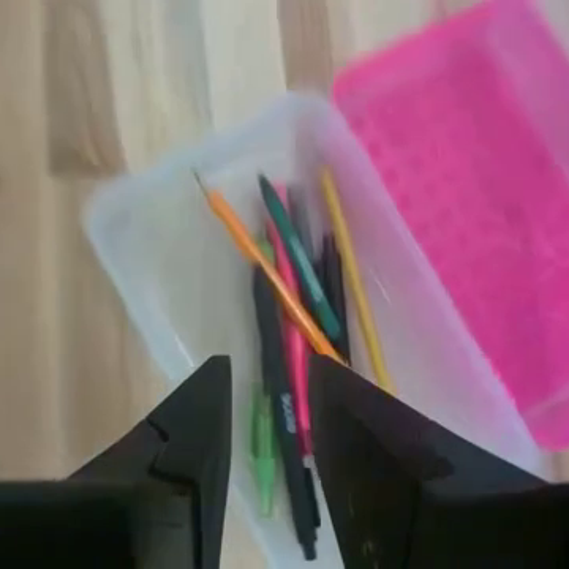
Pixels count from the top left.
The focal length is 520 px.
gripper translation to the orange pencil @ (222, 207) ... Left by 0.4 inches / up by 0.0 inches / forward by 6.6 inches.
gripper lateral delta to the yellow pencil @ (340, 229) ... Right by 2.0 inches.
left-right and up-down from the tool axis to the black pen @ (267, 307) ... Right by 0.5 inches / down by 1.6 inches.
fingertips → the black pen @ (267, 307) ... 5.6 inches.
